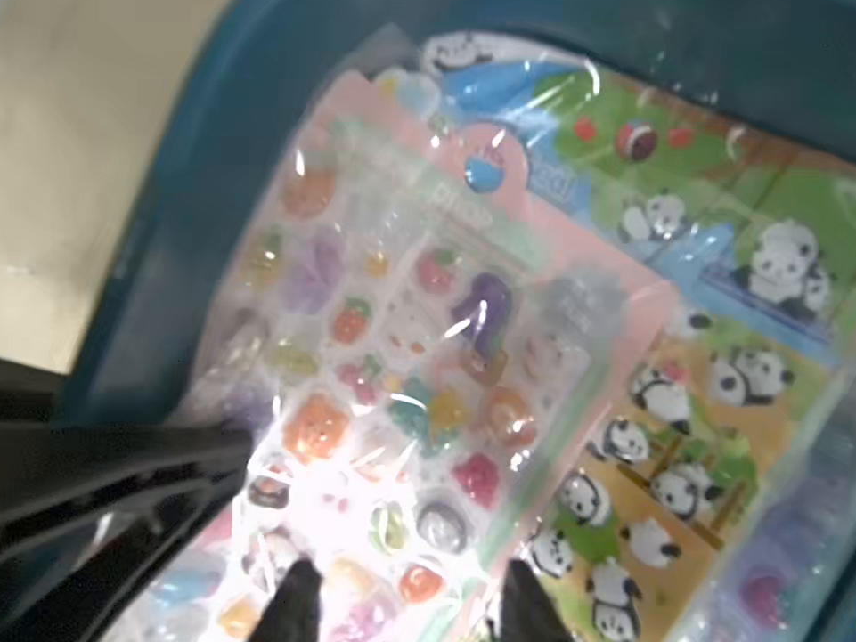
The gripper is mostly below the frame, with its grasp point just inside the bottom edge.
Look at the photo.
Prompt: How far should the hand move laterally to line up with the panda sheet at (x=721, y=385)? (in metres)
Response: right: 0.059 metres

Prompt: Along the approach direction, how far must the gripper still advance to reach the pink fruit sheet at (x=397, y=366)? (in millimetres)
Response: 43 millimetres

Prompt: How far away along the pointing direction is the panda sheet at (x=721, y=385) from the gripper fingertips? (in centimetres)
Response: 3.2 centimetres

